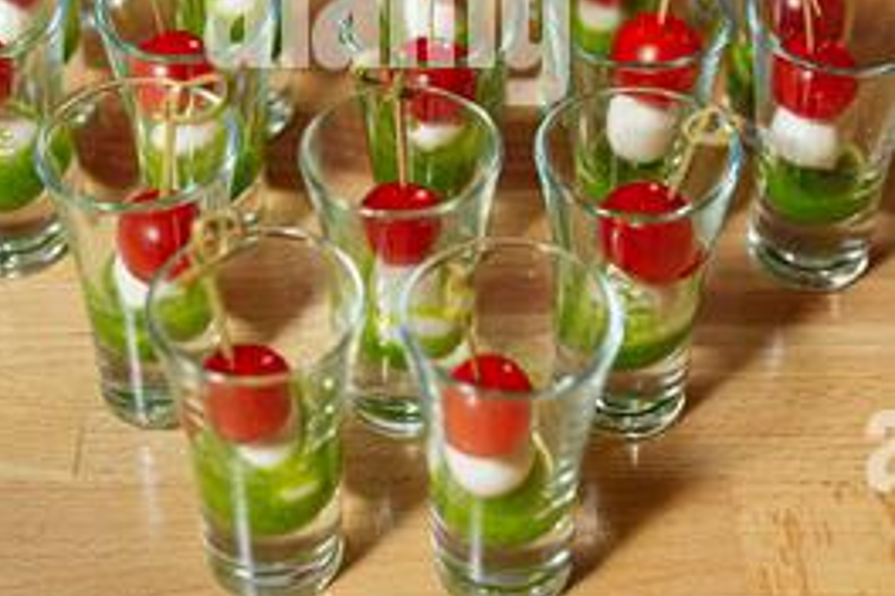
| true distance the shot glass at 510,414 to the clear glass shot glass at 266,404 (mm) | 55 |
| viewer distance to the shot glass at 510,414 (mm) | 774 |
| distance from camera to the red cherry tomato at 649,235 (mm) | 824 |
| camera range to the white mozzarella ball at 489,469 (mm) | 784 |
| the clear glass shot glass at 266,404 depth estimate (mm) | 779 |
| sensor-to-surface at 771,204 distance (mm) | 895 |
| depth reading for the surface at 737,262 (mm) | 898 |
